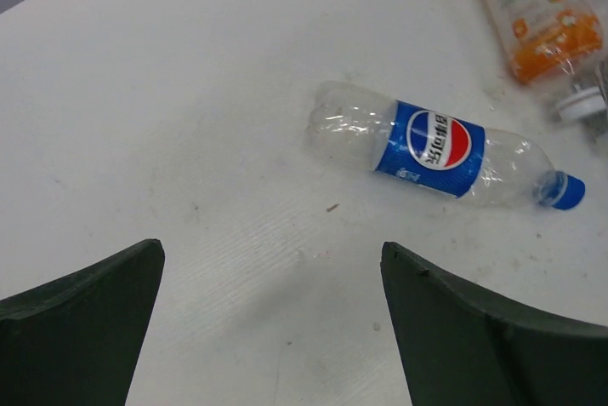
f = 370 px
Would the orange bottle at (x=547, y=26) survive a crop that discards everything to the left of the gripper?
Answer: Yes.
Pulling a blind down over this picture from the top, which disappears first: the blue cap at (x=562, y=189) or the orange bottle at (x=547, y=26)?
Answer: The orange bottle.
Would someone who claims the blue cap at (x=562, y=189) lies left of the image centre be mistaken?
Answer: Yes.
